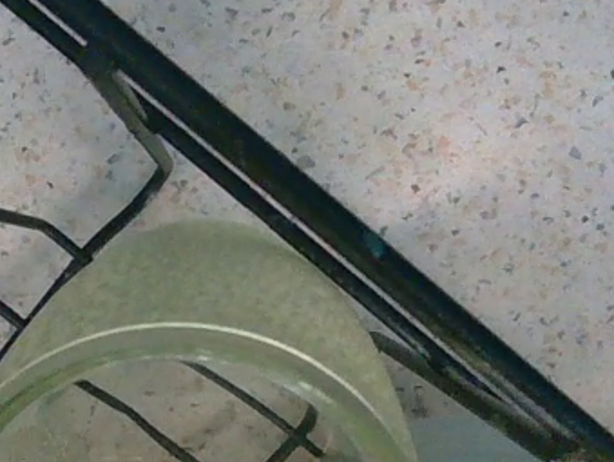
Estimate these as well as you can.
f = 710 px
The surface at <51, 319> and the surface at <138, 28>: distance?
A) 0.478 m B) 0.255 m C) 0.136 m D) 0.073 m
C

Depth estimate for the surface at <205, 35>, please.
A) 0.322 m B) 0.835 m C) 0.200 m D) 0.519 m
C

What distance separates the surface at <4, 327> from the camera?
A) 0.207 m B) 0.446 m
A

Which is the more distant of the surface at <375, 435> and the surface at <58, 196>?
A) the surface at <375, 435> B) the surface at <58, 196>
B

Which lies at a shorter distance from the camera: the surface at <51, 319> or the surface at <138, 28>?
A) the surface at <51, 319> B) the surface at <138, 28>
A

